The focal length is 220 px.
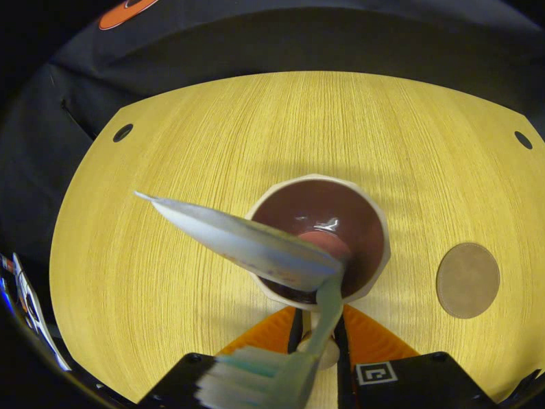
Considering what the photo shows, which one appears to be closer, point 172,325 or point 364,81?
point 172,325

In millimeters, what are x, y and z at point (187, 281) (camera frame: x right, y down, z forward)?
(-119, 111, 262)

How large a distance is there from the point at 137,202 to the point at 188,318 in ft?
0.785

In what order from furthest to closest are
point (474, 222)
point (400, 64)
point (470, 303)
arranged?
1. point (400, 64)
2. point (474, 222)
3. point (470, 303)

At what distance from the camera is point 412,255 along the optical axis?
0.218 m

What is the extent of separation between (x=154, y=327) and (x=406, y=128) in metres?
0.546

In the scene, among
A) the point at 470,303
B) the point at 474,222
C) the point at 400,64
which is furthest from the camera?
the point at 400,64

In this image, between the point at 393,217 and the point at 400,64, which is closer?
the point at 393,217

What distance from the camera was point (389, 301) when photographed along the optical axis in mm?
200

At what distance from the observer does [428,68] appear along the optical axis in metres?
0.323

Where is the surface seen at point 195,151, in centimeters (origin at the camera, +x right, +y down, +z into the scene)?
(-14.2, -10.8, 37.0)

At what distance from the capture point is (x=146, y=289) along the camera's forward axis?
10.53 inches

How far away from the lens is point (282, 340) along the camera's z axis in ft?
0.285

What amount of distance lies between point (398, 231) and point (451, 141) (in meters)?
0.243

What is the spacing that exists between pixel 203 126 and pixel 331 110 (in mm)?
248

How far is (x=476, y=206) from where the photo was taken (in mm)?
222

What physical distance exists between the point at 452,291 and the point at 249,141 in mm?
391

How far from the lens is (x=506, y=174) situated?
0.229 m

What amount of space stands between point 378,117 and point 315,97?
133mm

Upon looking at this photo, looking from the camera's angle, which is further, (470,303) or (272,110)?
(272,110)

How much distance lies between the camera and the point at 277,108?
1.259 ft

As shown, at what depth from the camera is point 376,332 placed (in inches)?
3.31

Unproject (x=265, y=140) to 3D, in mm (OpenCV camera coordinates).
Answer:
(-15, -119, 348)
